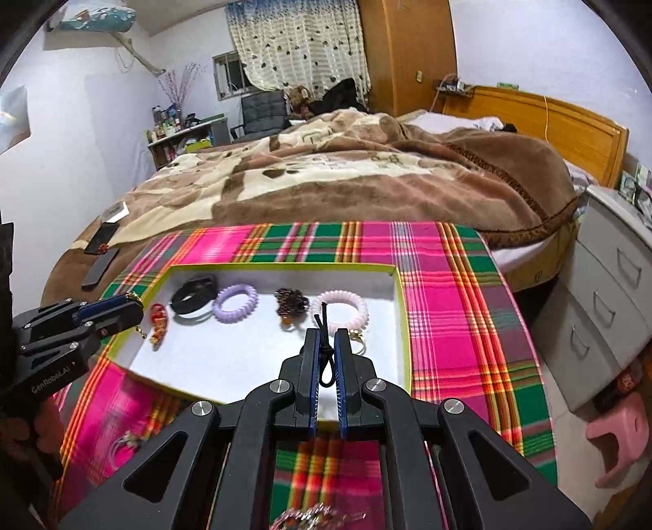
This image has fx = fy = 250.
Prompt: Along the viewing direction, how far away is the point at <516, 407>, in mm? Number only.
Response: 136

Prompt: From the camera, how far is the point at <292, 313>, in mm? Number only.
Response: 234

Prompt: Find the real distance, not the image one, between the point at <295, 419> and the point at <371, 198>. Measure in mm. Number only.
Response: 572

